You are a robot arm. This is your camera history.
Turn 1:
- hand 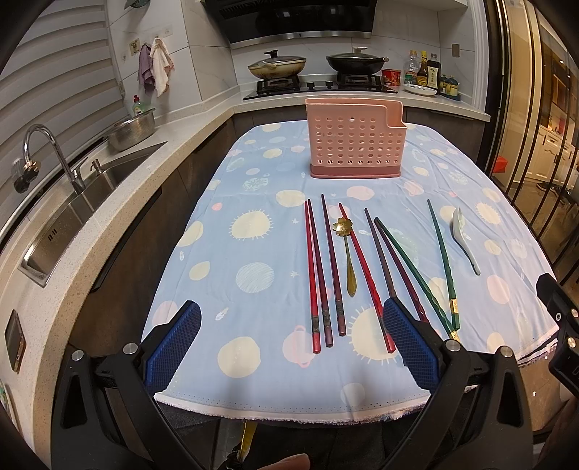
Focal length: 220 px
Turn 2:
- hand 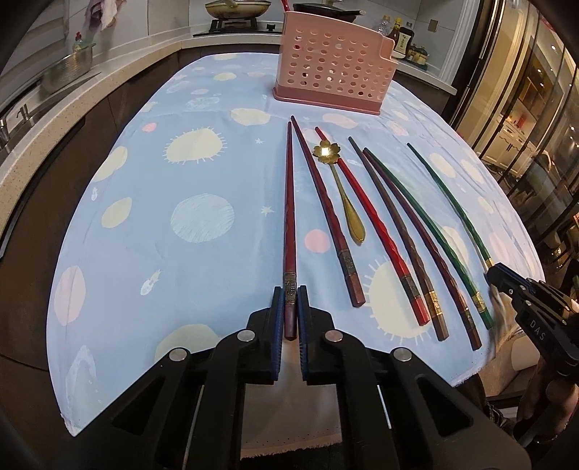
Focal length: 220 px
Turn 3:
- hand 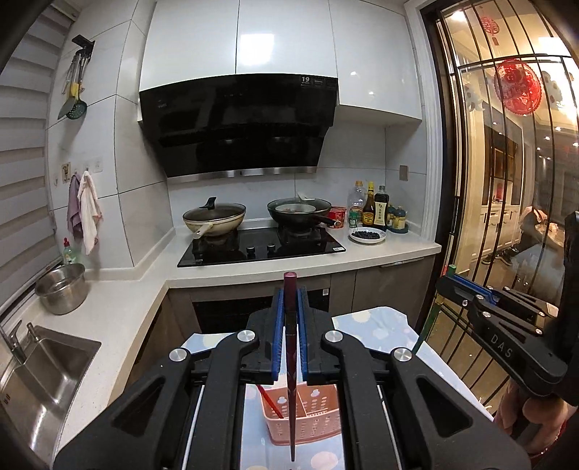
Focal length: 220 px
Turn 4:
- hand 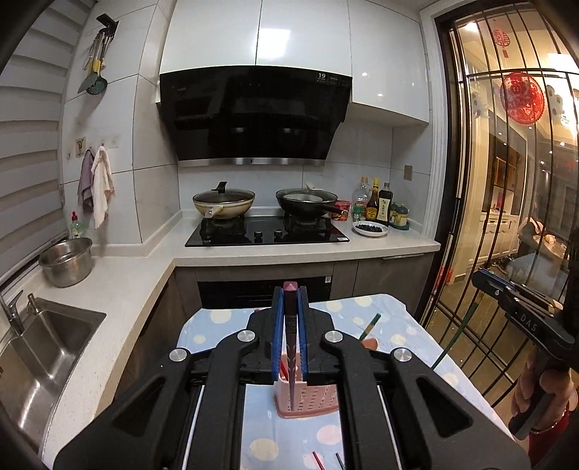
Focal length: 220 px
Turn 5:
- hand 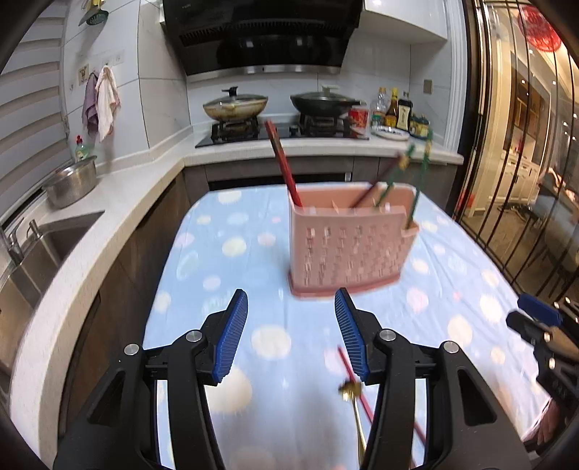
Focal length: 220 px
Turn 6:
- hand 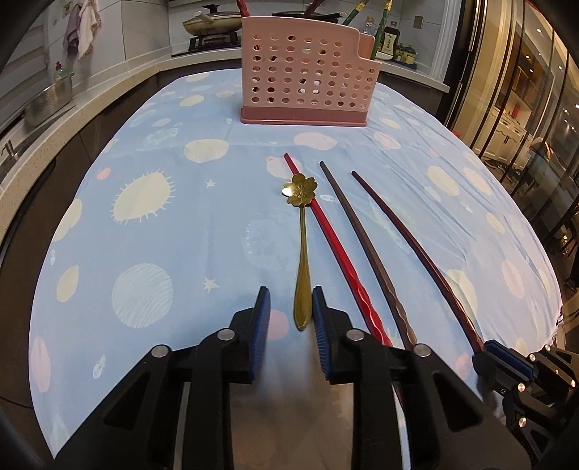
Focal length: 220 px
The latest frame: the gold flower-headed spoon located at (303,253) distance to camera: 0.15 meters
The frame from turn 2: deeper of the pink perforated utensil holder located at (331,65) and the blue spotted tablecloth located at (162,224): the pink perforated utensil holder
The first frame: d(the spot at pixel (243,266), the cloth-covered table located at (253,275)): 0.02 meters
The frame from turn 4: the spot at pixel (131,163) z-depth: 0.66 meters
